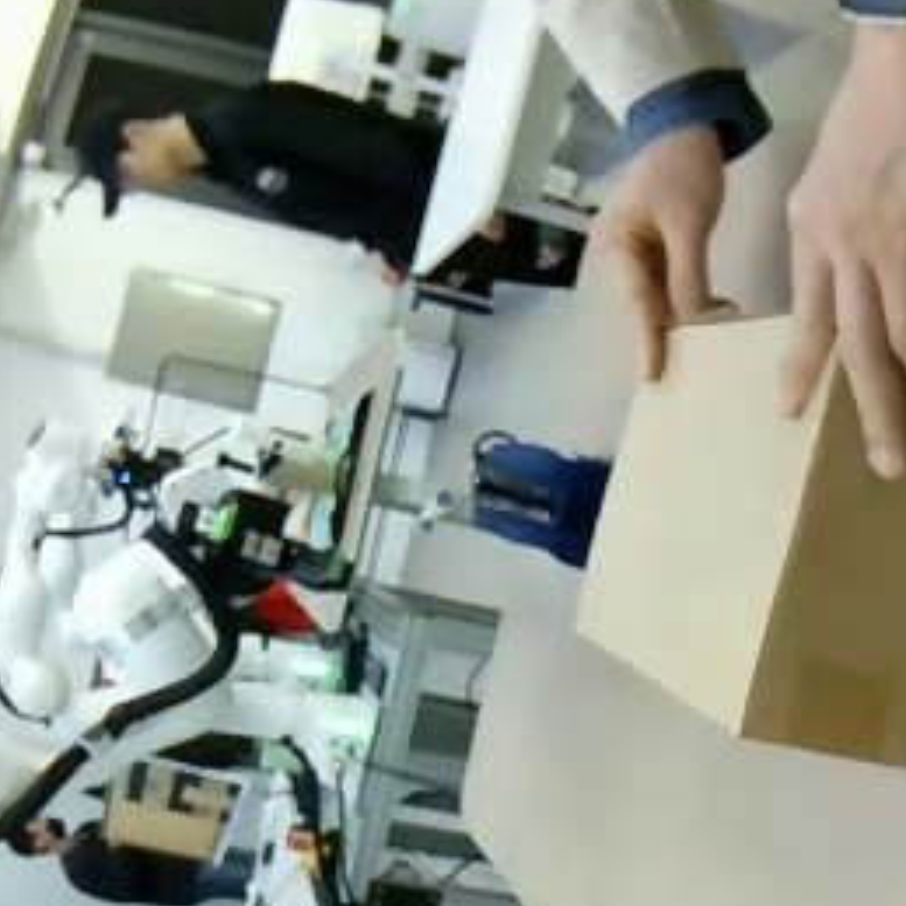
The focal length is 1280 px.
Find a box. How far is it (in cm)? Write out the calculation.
Location: (778, 585)
Opposite edges: (735, 733), (830, 367)
Size in pixels = sqrt((830 - 735)**2 + (733 - 367)**2) = 378 px
Real size ~ 15.5 cm
Depth = focal length * real size / size in pixels = 1280 * 15.5 / 378 = 52.5 cm
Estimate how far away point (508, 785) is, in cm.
111.1
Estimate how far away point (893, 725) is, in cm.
53.3
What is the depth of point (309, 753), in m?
2.68
